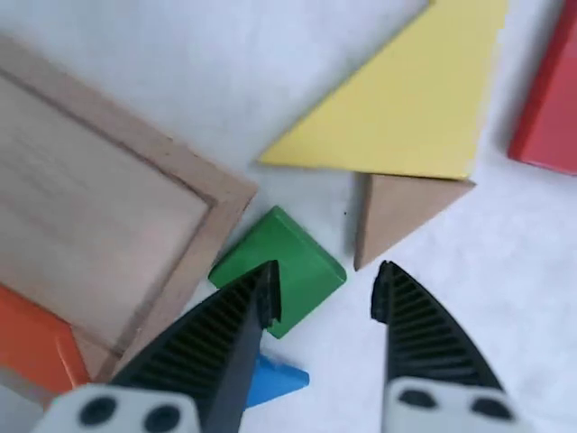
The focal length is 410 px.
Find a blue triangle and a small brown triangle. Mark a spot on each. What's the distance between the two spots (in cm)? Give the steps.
Blue triangle: pixel (275, 379), depth: about 15.7 cm
Small brown triangle: pixel (401, 203), depth: about 13.9 cm
Gap across the image: about 8.0 cm
Depth gap = 15.7 - 13.9 = 1.8 cm
Distance = sqrt(gap across the image^2 + depth gap^2) = sqrt(8.0^2 + 1.8^2) = 8.2 cm
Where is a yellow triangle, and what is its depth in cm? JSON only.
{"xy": [403, 117], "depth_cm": 13.1}
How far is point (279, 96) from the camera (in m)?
0.139
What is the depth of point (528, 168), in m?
0.139
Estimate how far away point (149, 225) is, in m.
0.151
